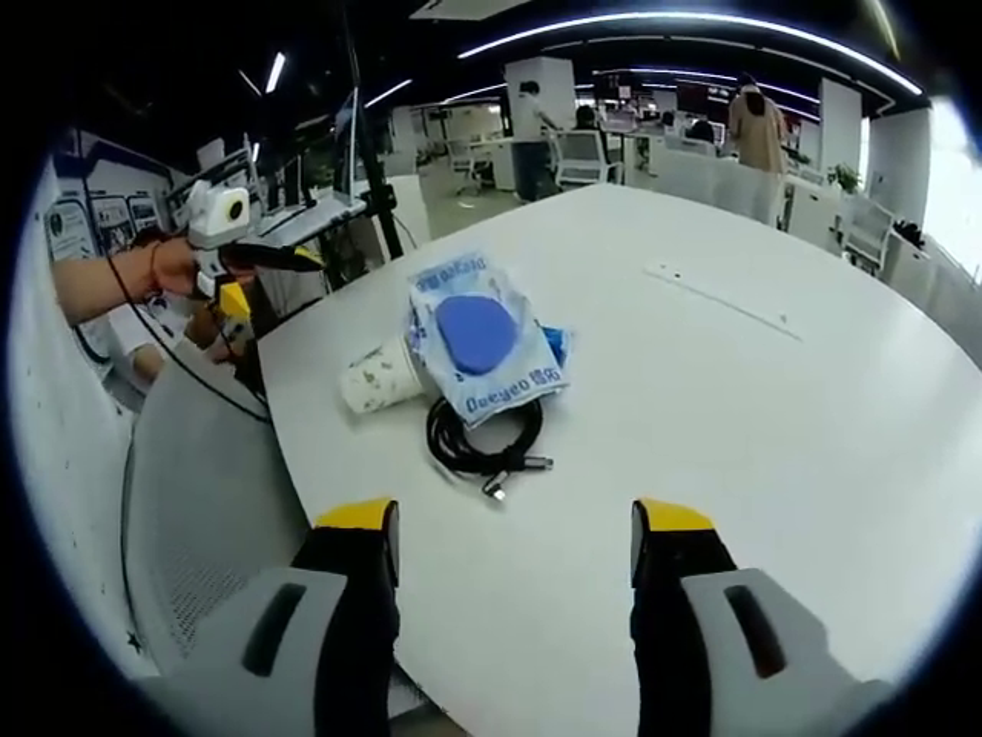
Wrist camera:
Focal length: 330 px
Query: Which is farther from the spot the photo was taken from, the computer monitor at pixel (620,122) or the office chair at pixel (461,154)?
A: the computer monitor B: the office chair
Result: B
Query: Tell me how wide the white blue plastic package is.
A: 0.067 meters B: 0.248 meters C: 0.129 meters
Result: C
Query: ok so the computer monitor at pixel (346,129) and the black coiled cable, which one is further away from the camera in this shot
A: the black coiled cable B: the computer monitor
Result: B
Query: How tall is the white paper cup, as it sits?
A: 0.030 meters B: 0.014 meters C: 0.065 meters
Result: C
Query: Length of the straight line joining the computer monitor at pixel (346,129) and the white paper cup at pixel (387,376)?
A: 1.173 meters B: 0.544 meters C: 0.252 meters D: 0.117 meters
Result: B
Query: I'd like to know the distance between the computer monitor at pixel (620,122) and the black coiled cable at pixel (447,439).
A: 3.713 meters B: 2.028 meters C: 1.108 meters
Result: A
